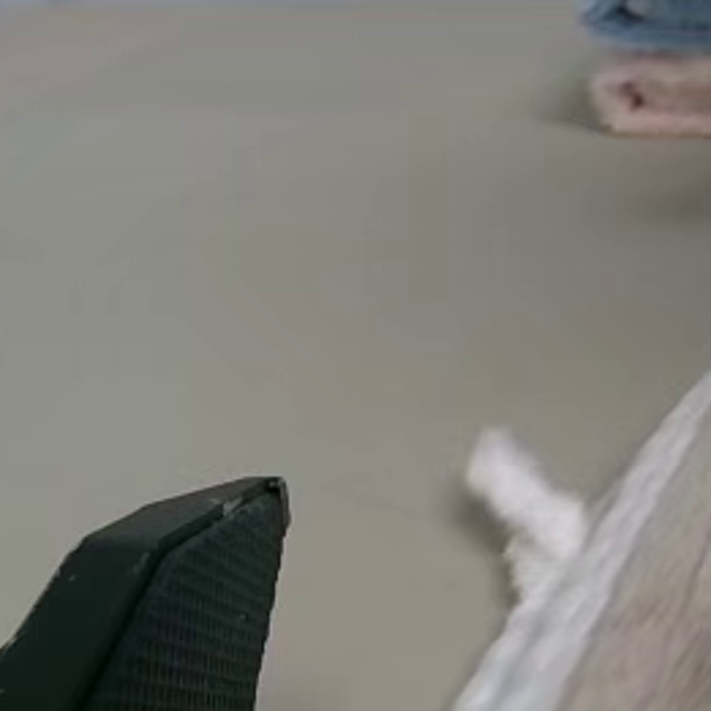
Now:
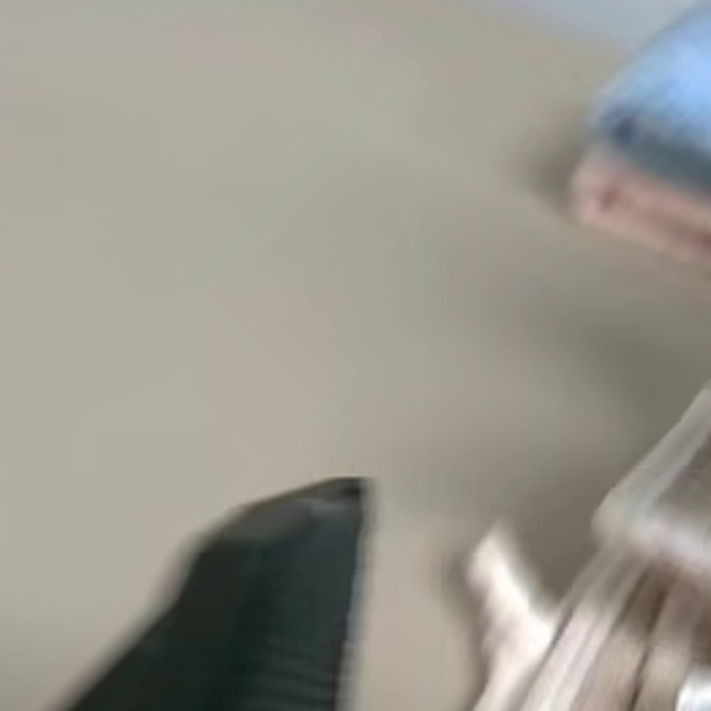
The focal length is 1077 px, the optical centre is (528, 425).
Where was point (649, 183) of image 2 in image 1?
[674, 61]
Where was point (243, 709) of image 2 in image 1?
on the gripper
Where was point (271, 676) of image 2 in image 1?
on the gripper
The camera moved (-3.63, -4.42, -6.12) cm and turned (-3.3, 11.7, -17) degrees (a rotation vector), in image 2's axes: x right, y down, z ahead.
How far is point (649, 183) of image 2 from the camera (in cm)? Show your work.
In image 1: (674, 61)
Lens distortion: small
Without the rotation = (674, 61) rotated by (3.3, -11.7, 17) degrees = (567, 25)
Disparity in y = 25 − 183 = -158 px
Pixels from centre = 25 − 425 = -400 px
Depth = (focal length × move down − pixels from centre × move ahead) / disparity = (1077 × (-4.42) − (-400) × (-6.12)) / (-158) = (-4760.34 − 2448) / (-158) = -7208.34 / (-158) = 45.6 cm
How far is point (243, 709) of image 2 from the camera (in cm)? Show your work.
In image 1: it moves with the camera, so can't triangulate
Estimated depth ≈ 6.7 cm
